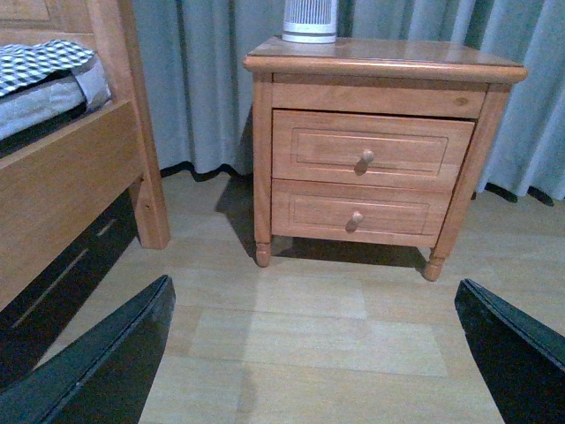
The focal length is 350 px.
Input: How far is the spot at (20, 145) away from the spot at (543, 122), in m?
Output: 1.271 m.
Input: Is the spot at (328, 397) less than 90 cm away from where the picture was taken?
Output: Yes.
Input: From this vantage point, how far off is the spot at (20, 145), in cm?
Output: 48.5 cm.
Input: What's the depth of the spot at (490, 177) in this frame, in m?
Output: 1.196 m.
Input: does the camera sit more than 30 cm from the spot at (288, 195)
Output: Yes.
